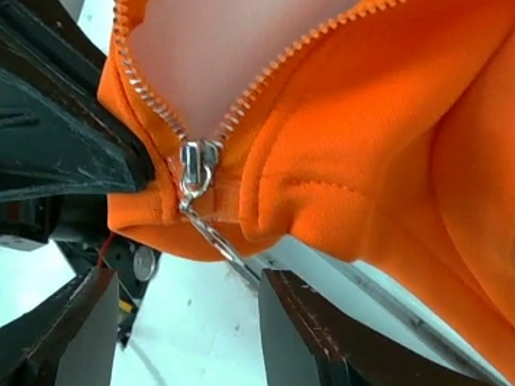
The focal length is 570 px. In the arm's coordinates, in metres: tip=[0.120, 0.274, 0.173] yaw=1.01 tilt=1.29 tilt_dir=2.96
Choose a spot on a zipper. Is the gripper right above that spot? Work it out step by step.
Zipper: at (199, 155)
Where the gripper would land: (502, 305)
Offset right in the image ≈ 0.015 m (measured parallel to the ground, though from here the point appears left of the landing spot)
Offset up in the image ≈ 0.029 m
Image right, in the arm's axes = (cos(yaw), sin(yaw)) = (cos(1.01), sin(1.01)) = (0.532, 0.847)
Image up, in the arm's axes = (-sin(yaw), cos(yaw)) = (-0.847, 0.532)
Move = offset right * image right + offset up * image up = 0.015 * (0.532, 0.847) + 0.029 * (-0.847, 0.532) = (-0.017, 0.028) m
New position = tip + move = (0.120, 0.274) + (-0.017, 0.028) = (0.103, 0.302) m
Length of the move = sqrt((-0.017)^2 + 0.028^2) = 0.033 m
Lined up (within 0.02 m)? 0.033 >= 0.02, so no
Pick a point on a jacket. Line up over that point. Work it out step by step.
Jacket: at (412, 122)
Where the gripper would land: (502, 305)
Offset right in the image ≈ 0.050 m (measured parallel to the ground, though from here the point appears left of the landing spot)
Offset up in the image ≈ 0.035 m
Image right, in the arm's axes = (cos(yaw), sin(yaw)) = (cos(1.01), sin(1.01)) = (0.532, 0.847)
Image up, in the arm's axes = (-sin(yaw), cos(yaw)) = (-0.847, 0.532)
Move = offset right * image right + offset up * image up = 0.050 * (0.532, 0.847) + 0.035 * (-0.847, 0.532) = (-0.003, 0.061) m
New position = tip + move = (0.120, 0.274) + (-0.003, 0.061) = (0.117, 0.335) m
Length of the move = sqrt((-0.003)^2 + 0.061^2) = 0.061 m
Already lined up (within 0.02 m)? 0.061 >= 0.02, so no
